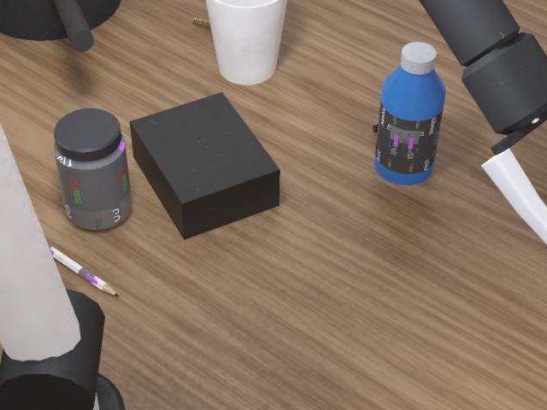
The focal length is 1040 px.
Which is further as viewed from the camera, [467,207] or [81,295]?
[467,207]

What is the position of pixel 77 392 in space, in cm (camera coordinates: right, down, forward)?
(-13.1, 12.5, 69.2)

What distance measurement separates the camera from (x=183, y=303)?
896 millimetres

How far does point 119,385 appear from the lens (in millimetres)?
836

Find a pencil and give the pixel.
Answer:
[81, 271]

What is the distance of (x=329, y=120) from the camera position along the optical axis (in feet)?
3.495

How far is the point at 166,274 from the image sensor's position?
918 millimetres

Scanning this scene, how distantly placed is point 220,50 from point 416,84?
0.245 m

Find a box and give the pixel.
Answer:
[205, 165]

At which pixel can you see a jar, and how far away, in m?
[92,168], 0.894 m

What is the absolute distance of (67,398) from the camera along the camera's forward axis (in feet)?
2.287

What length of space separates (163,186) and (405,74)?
0.239m

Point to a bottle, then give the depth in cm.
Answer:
(410, 118), 94.0 cm

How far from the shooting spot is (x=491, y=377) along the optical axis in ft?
2.777

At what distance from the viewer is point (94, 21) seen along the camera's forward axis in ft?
3.825

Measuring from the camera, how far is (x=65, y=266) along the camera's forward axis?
0.923 meters

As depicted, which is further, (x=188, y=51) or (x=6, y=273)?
(x=188, y=51)

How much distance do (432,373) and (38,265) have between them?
0.359 m

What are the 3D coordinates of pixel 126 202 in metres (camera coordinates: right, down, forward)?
(-0.134, -0.003, 0.947)

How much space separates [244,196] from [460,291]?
0.686ft
